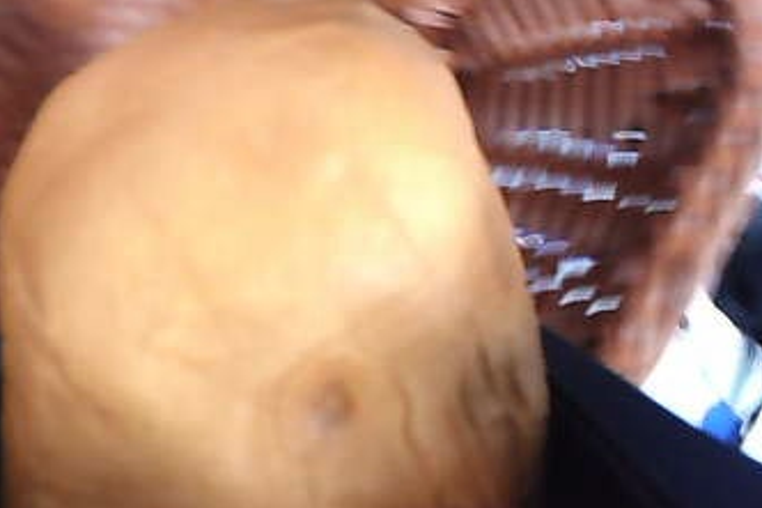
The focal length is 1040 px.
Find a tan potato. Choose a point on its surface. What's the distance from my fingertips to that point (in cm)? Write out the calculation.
Where the fingertips would meet: at (269, 338), depth ≈ 13.3 cm
Tan potato: at (276, 403), depth ≈ 8.6 cm
Forward = object depth − fingertip depth = 8.6 − 13.3 = -4.7 cm
Right of the fingertips ≈ 0.1 cm
Down from the fingertips ≈ -0.4 cm
Straight-line distance = √(forward² + right² + down²) = √((-4.7)² + 0.1² + (-0.4)²) = 4.7 cm
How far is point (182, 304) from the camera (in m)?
0.087
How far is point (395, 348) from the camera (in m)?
0.089
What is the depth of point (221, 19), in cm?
10.6
